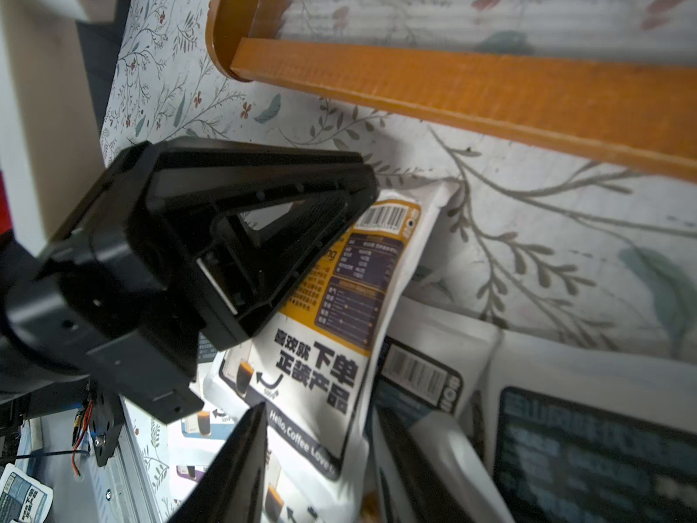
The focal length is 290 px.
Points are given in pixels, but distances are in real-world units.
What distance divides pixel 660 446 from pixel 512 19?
129mm

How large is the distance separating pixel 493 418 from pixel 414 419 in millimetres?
26

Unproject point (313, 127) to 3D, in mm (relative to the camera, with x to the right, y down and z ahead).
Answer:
(-21, -71, 164)

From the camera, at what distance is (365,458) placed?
0.096 m

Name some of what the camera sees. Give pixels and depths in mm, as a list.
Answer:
- mustard-yellow label block (312, 291): 120 mm

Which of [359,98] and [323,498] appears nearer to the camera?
[323,498]

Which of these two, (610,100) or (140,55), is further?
(140,55)

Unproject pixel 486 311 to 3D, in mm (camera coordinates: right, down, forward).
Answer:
(48, 17, 109)

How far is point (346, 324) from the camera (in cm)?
11.0

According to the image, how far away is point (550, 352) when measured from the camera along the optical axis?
0.099 metres

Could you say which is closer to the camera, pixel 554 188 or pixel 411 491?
pixel 411 491

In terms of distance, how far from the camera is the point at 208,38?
163 mm

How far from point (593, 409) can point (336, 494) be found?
0.260 feet

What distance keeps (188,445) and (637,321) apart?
22.6 centimetres

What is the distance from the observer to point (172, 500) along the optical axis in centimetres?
22.0

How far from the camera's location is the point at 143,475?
0.829ft

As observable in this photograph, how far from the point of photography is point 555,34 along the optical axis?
10.2 centimetres

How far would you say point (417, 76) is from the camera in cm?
10.5
